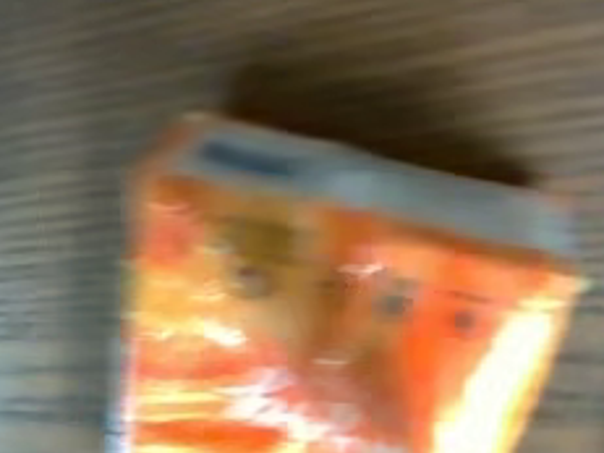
Does point (x=600, y=323) lie beyond 20 centimeters of the camera?
Options: Yes | No
No
Please tell me the depth of point (x=32, y=35) as seen from the camera.
Options: 1.7 centimeters | 12.2 centimeters | 6.4 centimeters | 3.3 centimeters
12.2 centimeters
between point (x=1, y=257) and point (x=309, y=208) which is further from camera
Options: point (x=309, y=208) | point (x=1, y=257)
point (x=1, y=257)
how far apart point (x=32, y=35) and point (x=338, y=192)
Options: 5.3 centimeters | 45.8 centimeters | 10.9 centimeters | 22.3 centimeters
5.3 centimeters
Based on this photo, what's the distance between point (x=113, y=37) and point (x=1, y=257)?
Options: 4.3 centimeters | 13.8 centimeters | 7.7 centimeters
4.3 centimeters
Is point (x=338, y=192) nearer the camera than point (x=69, y=208), or is it the reverse?
Options: point (x=338, y=192) | point (x=69, y=208)
point (x=338, y=192)
Guess how far point (x=113, y=37) is from the lens.
Options: 2.9 centimeters | 5.9 centimeters | 11.9 centimeters
11.9 centimeters
